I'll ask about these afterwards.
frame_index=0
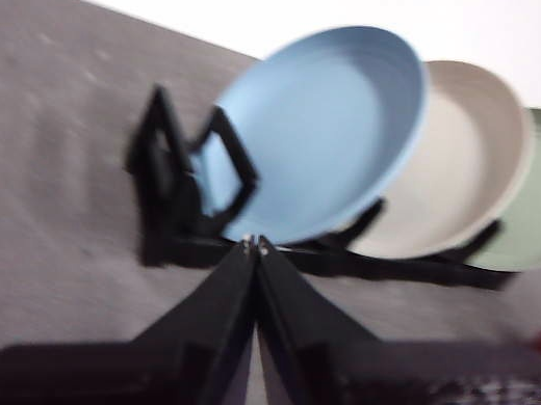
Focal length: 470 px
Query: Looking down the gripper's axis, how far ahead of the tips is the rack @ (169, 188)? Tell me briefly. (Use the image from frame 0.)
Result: About 16.1 cm.
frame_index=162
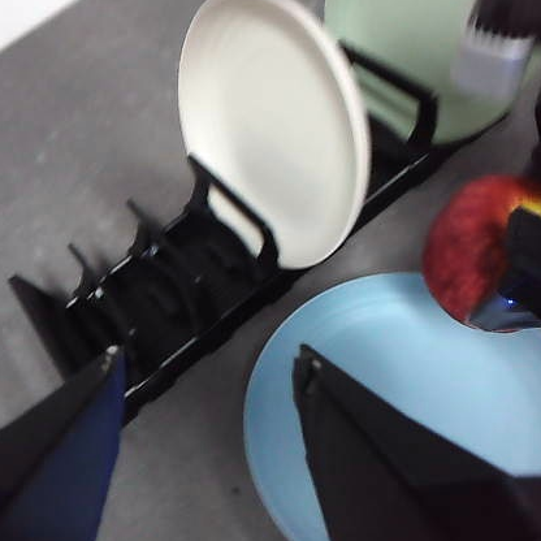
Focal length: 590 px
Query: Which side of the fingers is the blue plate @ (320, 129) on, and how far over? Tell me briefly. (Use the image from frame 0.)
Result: For the blue plate @ (320, 129): 5.3 cm to the right.
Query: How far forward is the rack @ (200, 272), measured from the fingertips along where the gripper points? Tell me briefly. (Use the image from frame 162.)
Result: 33.2 cm or so.
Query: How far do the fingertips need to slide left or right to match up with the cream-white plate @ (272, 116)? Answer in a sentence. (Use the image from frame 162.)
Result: My estimate is 4.6 cm to the right.
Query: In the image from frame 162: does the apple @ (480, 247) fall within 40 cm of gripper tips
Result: yes
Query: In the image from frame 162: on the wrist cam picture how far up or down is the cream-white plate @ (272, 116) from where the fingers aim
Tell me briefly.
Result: 0.9 cm up relative to the gripper axis.
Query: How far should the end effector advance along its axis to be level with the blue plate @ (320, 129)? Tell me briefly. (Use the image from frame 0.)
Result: 25.0 cm in the pointing direction.
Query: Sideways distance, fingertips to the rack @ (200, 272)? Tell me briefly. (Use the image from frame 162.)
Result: 0.8 cm to the left, approximately.
